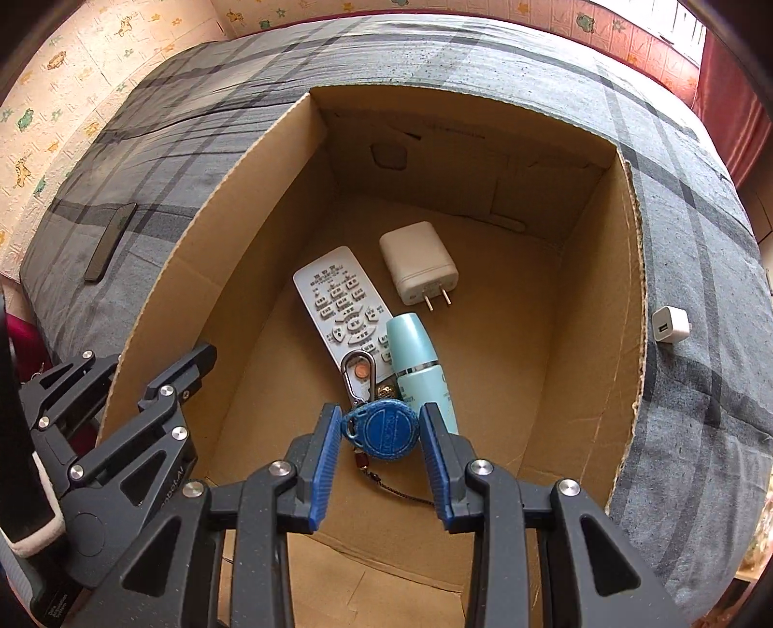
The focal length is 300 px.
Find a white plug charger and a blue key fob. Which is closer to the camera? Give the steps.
White plug charger: pixel (418, 264), depth ≈ 19.1 cm
Blue key fob: pixel (384, 430), depth ≈ 11.2 cm
Comparison: 11.2 < 19.1
Closer to the camera: blue key fob
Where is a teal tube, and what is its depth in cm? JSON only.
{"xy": [416, 353], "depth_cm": 15.9}
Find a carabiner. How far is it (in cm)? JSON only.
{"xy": [358, 372], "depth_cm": 18.2}
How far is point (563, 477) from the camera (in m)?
0.11
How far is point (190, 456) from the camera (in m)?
0.10
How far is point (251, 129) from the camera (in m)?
0.34
